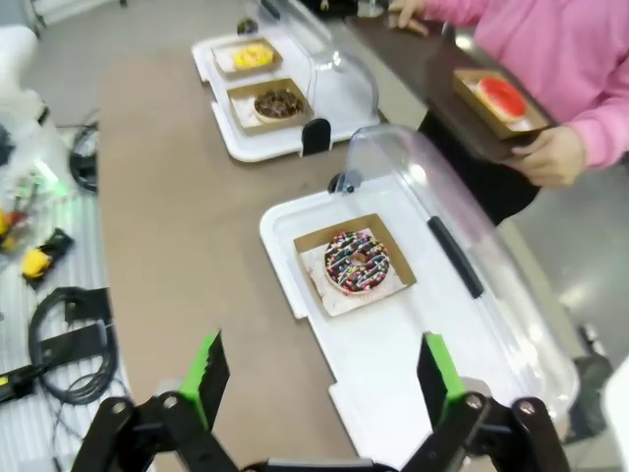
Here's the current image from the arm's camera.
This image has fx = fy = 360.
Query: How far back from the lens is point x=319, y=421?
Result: Approximately 42.5cm.
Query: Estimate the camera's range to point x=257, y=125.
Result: Approximately 62.3cm.
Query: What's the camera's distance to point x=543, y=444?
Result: Approximately 6.8cm.
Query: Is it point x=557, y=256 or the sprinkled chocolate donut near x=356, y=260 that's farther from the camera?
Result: Point x=557, y=256.
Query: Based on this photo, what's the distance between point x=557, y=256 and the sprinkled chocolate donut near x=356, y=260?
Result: Approximately 181.3cm.
